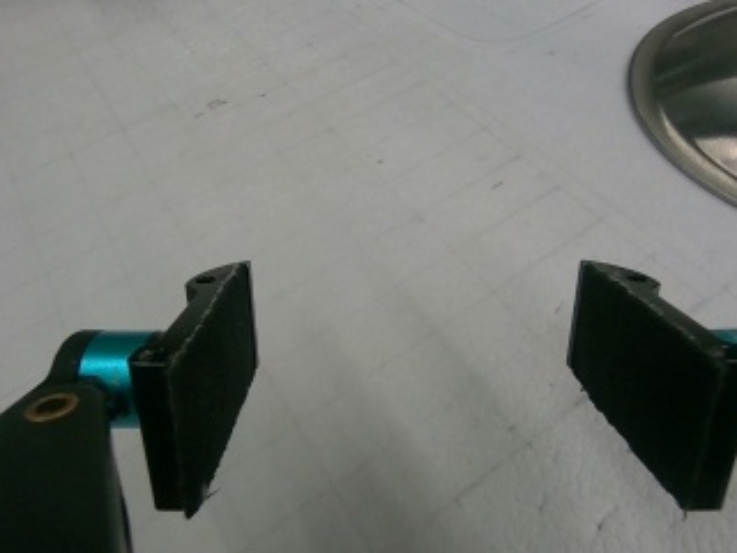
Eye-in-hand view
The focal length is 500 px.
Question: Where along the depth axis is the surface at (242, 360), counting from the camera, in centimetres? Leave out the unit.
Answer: 9.9

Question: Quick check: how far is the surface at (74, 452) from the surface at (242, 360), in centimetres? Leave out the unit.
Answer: 4.4

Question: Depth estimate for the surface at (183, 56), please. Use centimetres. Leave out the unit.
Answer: 24.3

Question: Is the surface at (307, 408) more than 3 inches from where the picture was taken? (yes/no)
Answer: yes

